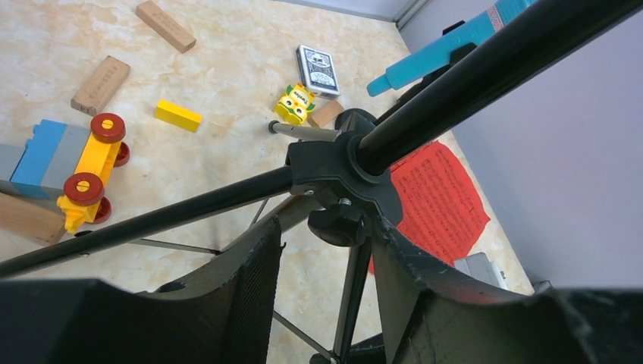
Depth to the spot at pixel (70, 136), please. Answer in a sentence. The camera sees the spot at pixel (70, 136) at a depth of 294 mm.
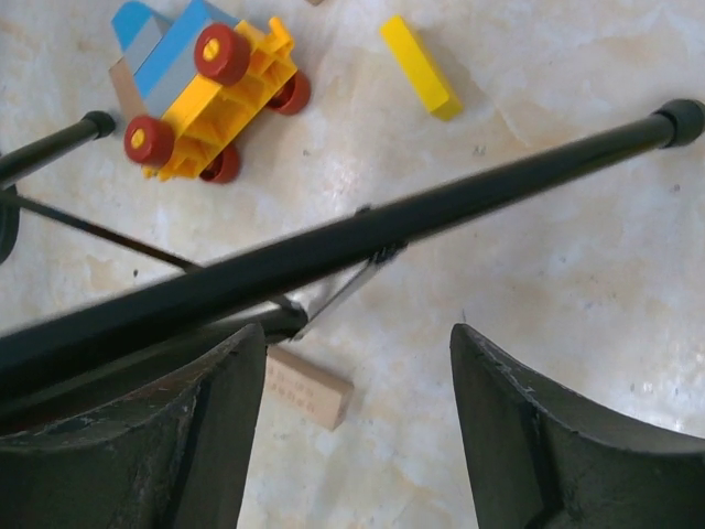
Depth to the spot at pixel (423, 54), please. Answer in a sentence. The camera sees the spot at pixel (423, 54) at a depth of 218 mm.
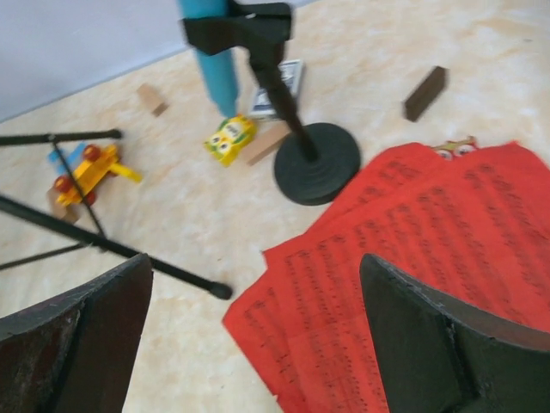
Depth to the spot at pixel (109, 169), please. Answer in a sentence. The camera sees the spot at pixel (109, 169) at a depth of 580 mm.
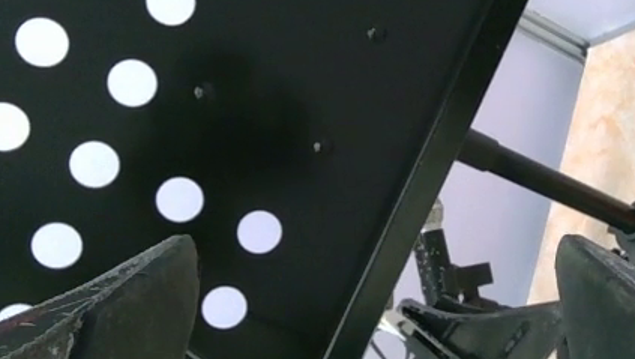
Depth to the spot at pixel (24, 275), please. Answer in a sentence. The camera sees the spot at pixel (24, 275) at a depth of 322 mm.
